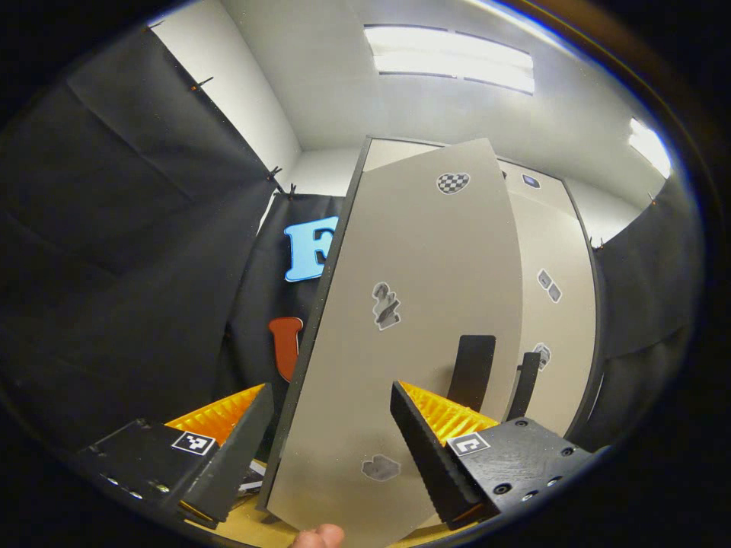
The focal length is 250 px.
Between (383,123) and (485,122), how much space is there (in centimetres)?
93.2

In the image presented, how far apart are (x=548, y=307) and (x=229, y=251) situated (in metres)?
1.086

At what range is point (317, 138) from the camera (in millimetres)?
2137

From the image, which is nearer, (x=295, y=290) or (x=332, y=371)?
(x=332, y=371)

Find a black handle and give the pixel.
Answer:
[470,368]

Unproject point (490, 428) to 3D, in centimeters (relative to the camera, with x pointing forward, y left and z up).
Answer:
(7.1, -5.4, -7.0)

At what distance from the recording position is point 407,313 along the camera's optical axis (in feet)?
0.913

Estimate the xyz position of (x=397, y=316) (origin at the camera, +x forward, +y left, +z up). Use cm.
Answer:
(28.4, -3.8, -5.6)

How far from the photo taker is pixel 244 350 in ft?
3.013

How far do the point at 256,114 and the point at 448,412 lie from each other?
2125mm

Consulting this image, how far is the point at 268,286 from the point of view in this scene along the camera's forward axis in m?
1.065

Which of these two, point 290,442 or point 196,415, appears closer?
point 196,415

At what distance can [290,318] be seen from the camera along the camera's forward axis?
100.0cm

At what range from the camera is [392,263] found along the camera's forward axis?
317 mm

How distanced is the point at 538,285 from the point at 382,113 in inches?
83.58

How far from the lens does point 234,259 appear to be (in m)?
0.976

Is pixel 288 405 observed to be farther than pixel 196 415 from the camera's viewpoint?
Yes

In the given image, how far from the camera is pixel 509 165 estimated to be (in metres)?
0.433
